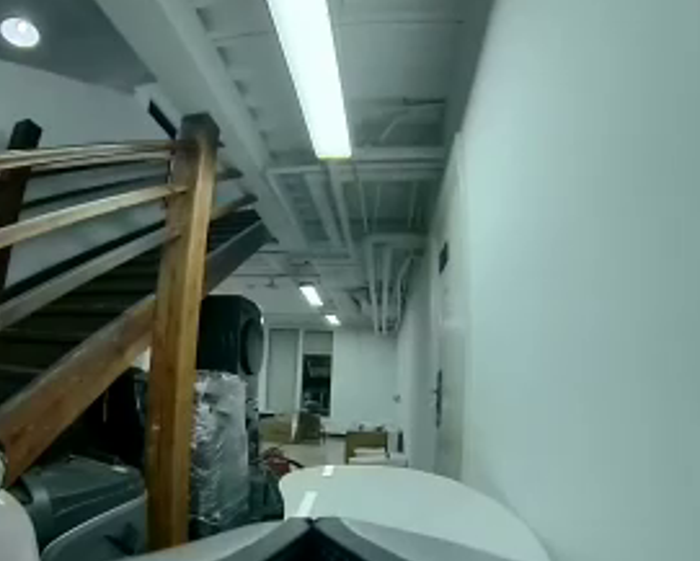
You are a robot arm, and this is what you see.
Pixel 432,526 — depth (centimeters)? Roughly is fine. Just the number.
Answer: 73
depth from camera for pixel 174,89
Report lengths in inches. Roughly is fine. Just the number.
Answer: 62
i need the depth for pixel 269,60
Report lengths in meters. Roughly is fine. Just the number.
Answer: 1.72
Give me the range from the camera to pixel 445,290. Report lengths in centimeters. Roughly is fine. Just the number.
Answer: 208
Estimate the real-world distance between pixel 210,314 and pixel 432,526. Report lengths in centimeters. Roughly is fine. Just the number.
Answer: 240
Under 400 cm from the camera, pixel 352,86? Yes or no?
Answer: yes
